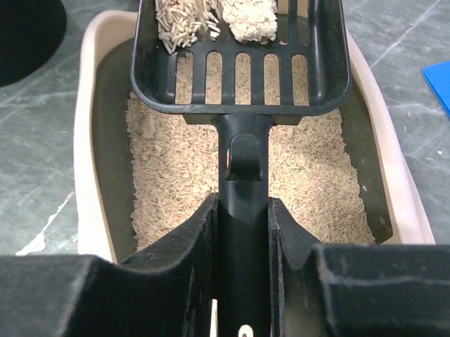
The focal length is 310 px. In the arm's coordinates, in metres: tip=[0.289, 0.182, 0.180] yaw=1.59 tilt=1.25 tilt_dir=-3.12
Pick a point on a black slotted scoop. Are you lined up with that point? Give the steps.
Black slotted scoop: pixel (243, 122)
Where the gripper would land, going straight down: (249, 205)
Offset right in the image ≈ -0.002 m
Offset up in the image ≈ 0.030 m
Image right, in the arm's axes = (cos(yaw), sin(yaw)) = (cos(1.59), sin(1.59)) = (-0.019, 1.000)
Image up, in the arm's axes = (-sin(yaw), cos(yaw)) = (-1.000, -0.019)
Move = offset right · image right + offset up · image up = -0.002 · (-0.019, 1.000) + 0.030 · (-1.000, -0.019) = (-0.030, -0.003) m
New position = tip + move = (0.289, 0.182) + (-0.030, -0.003) = (0.259, 0.179) m
Distance to move = √((-0.030)² + (-0.003)²) = 0.030 m
Lined up (within 0.02 m)? 0.030 ≥ 0.02, so no
